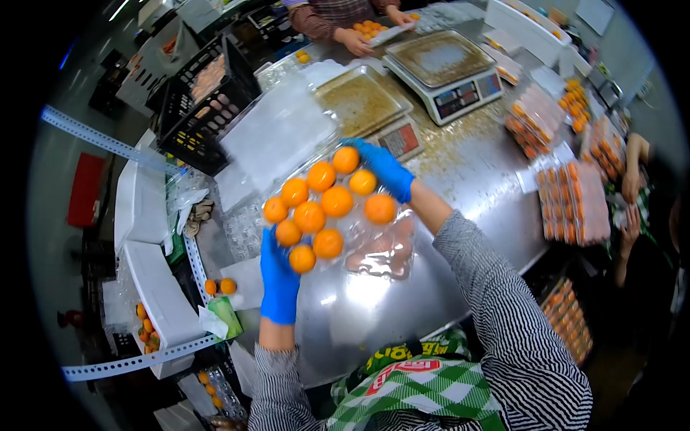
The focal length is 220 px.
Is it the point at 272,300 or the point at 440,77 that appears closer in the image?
the point at 272,300

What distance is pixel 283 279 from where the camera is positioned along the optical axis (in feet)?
1.105

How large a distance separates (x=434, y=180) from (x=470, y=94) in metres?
0.333

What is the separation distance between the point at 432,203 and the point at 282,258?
0.274 m

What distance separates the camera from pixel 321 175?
372 millimetres

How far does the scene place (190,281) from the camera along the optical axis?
1.958ft

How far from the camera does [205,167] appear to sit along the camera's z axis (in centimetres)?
72.9

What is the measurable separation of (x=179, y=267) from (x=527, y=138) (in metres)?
1.261

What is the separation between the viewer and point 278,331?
0.313m

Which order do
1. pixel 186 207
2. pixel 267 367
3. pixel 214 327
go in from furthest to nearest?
pixel 186 207 → pixel 214 327 → pixel 267 367

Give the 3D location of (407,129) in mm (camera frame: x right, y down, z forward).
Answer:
(127, -238, 549)

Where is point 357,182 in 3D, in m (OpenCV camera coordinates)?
(-0.004, -0.060, 0.368)

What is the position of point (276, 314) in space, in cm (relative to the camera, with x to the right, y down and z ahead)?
(-13.7, 15.8, 31.7)

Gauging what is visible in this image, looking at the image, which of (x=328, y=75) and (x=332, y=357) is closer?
(x=332, y=357)

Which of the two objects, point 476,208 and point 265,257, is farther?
point 476,208

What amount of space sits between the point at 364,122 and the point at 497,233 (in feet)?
1.560

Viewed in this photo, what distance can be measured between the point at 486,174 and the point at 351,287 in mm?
504

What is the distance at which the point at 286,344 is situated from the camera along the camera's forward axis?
31.1cm

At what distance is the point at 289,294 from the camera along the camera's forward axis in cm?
34.0

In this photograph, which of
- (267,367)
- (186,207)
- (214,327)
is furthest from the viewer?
(186,207)

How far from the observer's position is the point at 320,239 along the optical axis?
1.179ft

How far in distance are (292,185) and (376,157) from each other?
15.5 centimetres

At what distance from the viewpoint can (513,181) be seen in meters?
0.543
